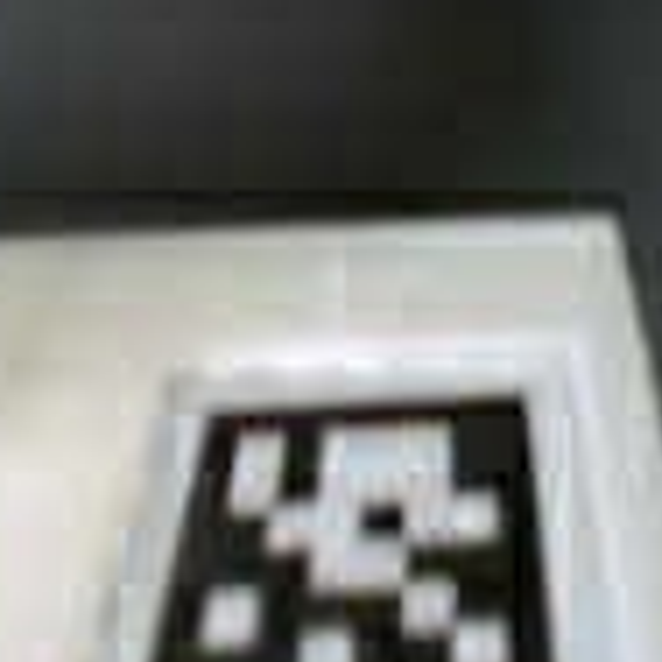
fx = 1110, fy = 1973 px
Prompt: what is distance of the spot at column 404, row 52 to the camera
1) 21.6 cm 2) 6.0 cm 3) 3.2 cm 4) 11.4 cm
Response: 4)

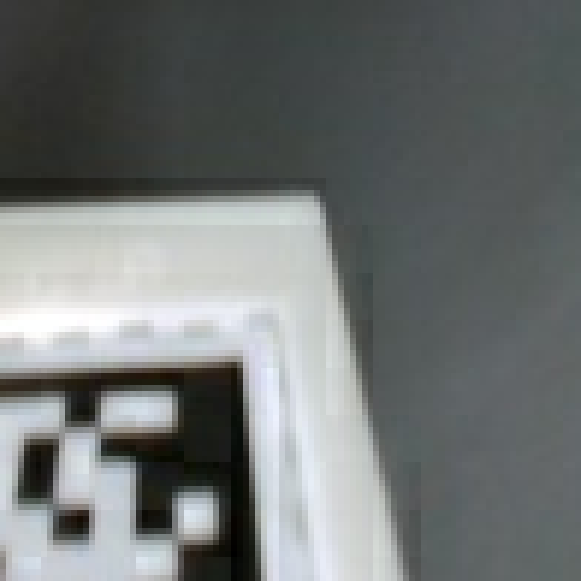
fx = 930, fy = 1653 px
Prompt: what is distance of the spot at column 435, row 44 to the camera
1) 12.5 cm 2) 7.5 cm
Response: 1)

